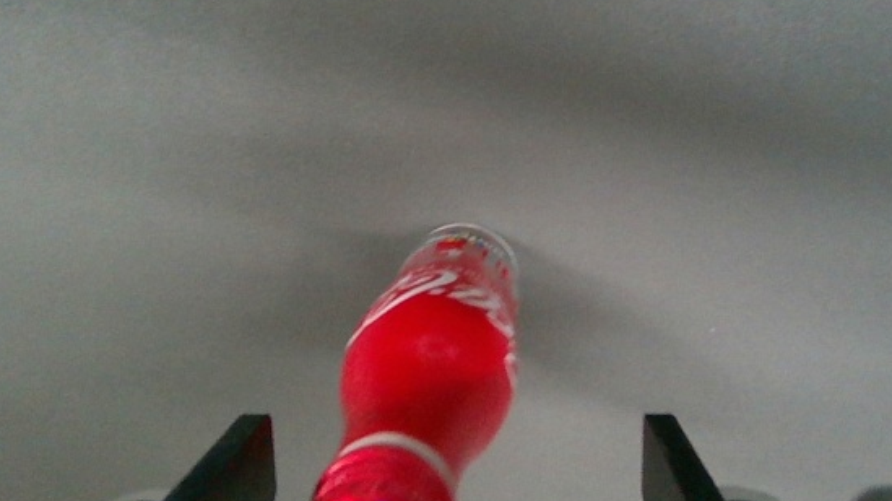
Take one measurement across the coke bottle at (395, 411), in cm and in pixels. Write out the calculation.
True span ≈ 3.8 cm
Edge pixels: (342, 398), (495, 437)
Span in pixels = √((495 − 342)² + (437 − 398)²) = 158 px
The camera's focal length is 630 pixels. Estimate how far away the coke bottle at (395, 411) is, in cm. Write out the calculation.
Distance = focal length × true span ÷ span in pixels = 630 × 3.8 ÷ 158 = 15.2 cm
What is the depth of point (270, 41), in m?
0.274
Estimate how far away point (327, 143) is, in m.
0.280
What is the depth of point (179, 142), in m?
0.282
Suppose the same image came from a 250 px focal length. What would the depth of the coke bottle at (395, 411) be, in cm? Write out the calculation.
Distance = focal length × true span ÷ span in pixels = 250 × 3.8 ÷ 158 = 6.0 cm
